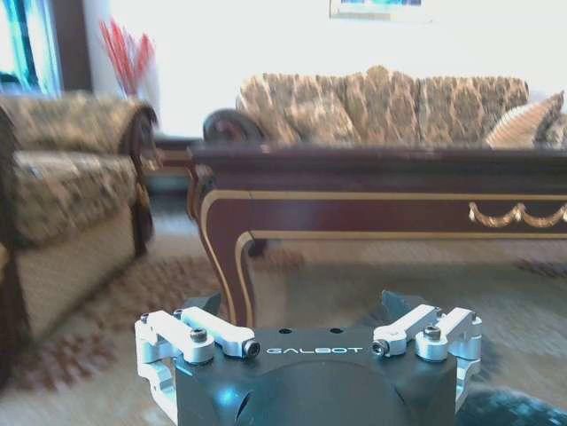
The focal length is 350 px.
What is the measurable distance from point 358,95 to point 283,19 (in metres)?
0.821

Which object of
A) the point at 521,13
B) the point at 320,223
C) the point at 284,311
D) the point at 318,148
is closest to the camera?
the point at 318,148

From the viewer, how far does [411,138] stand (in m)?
2.435

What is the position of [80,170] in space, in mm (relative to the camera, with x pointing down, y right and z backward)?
(-126, -546, -926)

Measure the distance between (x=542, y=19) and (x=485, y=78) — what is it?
750 millimetres

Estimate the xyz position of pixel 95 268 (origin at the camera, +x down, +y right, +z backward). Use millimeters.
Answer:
(161, -605, -1108)

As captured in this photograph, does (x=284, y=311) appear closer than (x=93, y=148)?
Yes

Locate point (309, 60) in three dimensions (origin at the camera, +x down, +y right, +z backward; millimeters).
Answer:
(-1196, 188, -2652)

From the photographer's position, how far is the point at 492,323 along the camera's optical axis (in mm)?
1020

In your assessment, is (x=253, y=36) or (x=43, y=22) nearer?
(x=43, y=22)

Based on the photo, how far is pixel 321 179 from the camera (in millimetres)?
760

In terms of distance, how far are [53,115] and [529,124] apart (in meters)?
2.440

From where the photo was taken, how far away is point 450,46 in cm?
263.2

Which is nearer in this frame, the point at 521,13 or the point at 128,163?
the point at 128,163

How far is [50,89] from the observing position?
2.262m

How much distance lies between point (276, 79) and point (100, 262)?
1759 mm

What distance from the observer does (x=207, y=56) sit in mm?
2632

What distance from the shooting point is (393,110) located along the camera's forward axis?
243.4 centimetres

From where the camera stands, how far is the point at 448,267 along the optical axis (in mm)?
1447

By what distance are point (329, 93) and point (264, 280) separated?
1.581 metres

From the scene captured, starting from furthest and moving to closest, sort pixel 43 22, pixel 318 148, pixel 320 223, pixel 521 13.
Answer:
pixel 521 13 > pixel 43 22 > pixel 320 223 > pixel 318 148

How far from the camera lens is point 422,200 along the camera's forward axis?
0.779m

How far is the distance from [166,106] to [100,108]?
1489 millimetres
